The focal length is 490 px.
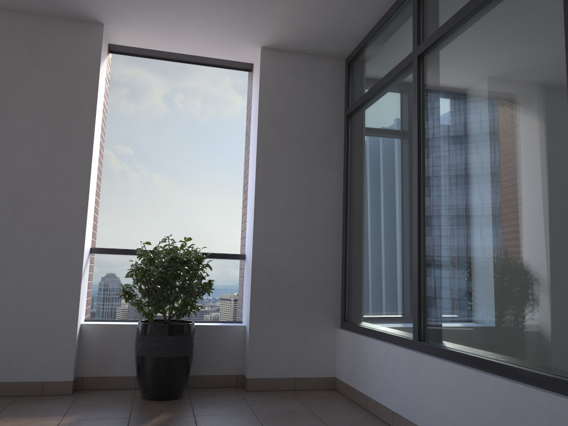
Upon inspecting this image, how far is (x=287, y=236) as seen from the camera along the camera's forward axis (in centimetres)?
416

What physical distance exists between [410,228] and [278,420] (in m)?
1.49

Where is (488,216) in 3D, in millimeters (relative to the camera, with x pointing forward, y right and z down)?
(2407, 1000, 18)

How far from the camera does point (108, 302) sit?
4.08 meters

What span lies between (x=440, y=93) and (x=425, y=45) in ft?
1.23

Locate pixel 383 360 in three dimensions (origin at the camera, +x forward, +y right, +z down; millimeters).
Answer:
(3270, 662, 979)

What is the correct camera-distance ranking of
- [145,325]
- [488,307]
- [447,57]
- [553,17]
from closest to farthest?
1. [553,17]
2. [488,307]
3. [447,57]
4. [145,325]

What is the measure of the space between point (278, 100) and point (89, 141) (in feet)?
5.25

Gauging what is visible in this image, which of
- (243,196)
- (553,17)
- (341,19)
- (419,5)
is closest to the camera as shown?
(553,17)

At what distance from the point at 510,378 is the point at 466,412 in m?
0.35

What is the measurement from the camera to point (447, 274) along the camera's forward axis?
8.90 ft

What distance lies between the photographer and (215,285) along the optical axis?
4.30 m

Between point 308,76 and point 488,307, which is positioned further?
point 308,76

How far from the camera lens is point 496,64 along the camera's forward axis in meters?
2.42

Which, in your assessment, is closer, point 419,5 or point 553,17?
point 553,17

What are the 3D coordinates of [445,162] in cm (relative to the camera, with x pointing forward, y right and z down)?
(281, 92, -29)

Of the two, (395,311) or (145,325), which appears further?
(145,325)

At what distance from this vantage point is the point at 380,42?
3814mm

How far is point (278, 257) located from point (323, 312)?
23.6 inches

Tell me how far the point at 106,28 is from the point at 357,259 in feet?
9.21

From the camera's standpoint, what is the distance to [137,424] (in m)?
2.98

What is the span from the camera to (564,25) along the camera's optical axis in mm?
1977

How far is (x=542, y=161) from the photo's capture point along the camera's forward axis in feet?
6.83
